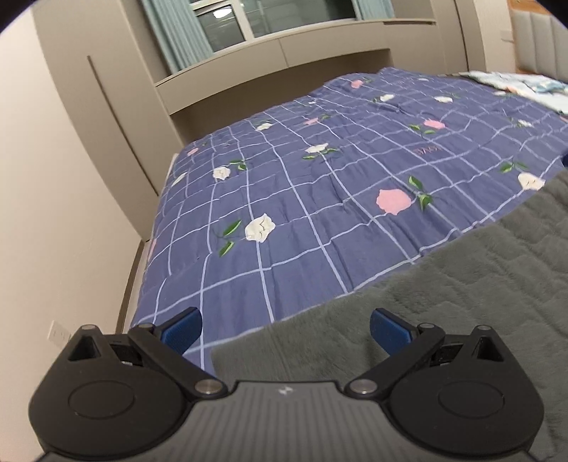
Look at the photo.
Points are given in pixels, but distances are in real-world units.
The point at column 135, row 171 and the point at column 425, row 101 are 1.4 metres apart.
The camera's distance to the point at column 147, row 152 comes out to 1.2 metres.
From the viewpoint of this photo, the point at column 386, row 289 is 0.2 metres away.
